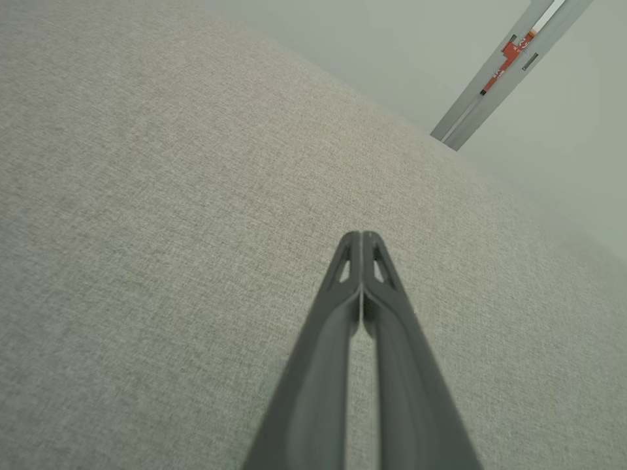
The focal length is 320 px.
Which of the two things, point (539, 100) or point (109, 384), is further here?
point (539, 100)

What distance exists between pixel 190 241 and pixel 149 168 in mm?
54

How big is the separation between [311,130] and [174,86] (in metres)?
0.108

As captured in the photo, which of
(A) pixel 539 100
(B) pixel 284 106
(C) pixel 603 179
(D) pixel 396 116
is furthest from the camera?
(C) pixel 603 179

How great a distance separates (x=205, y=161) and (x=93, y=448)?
153 millimetres

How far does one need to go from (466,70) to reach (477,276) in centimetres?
53.9

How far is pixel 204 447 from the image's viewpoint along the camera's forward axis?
0.434 ft

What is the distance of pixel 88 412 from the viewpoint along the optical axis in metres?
0.126

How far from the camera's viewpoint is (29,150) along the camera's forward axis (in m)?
0.173

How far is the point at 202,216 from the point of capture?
18.5 cm

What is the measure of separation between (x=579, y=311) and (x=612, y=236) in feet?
2.328

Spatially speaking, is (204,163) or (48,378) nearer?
(48,378)

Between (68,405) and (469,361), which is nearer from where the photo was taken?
(68,405)

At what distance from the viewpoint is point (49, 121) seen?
0.187 m

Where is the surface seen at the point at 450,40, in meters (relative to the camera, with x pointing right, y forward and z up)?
(0.265, 0.569, 0.378)

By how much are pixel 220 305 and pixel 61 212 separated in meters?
0.087

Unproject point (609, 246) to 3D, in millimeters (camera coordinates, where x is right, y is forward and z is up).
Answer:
(801, 757, -33)

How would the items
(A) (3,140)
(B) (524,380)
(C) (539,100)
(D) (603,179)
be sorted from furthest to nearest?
1. (D) (603,179)
2. (C) (539,100)
3. (B) (524,380)
4. (A) (3,140)

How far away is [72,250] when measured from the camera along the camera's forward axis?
0.153 m

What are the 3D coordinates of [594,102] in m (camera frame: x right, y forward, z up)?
(0.563, 0.554, 0.267)

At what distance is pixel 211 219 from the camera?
0.186 m

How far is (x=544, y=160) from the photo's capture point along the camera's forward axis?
2.157 ft

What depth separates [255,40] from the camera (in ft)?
1.176
